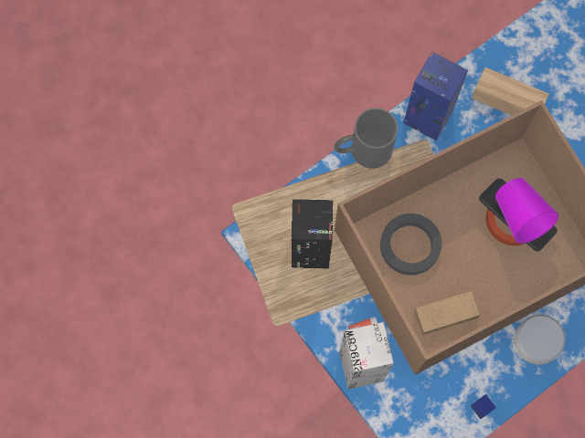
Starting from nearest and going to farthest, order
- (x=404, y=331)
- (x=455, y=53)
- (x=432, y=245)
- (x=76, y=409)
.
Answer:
(x=404, y=331) → (x=432, y=245) → (x=76, y=409) → (x=455, y=53)

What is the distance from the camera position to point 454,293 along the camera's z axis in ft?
6.696

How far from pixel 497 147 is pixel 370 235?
28.7 cm

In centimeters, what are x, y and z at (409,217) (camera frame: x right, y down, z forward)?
(21.0, -0.2, 205.5)

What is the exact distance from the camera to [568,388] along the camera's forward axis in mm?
2816

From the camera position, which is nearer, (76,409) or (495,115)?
(495,115)

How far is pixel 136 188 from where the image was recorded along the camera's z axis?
116.47 inches

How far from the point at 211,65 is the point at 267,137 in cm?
25.5

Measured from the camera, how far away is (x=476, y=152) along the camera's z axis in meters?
2.051

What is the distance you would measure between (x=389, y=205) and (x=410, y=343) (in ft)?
0.987

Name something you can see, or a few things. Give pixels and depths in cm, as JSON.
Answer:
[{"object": "mug", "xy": [372, 133], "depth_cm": 212.3}, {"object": "block", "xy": [505, 92], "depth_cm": 209.7}]

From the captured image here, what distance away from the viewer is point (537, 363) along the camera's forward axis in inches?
78.59

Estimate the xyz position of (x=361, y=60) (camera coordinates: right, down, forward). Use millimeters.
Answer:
(185, -426, 3056)

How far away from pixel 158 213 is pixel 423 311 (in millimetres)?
1116

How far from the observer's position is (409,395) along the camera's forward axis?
6.546 feet

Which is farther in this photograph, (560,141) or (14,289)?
(14,289)

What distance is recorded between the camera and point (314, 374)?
2825 mm

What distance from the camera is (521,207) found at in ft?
6.419
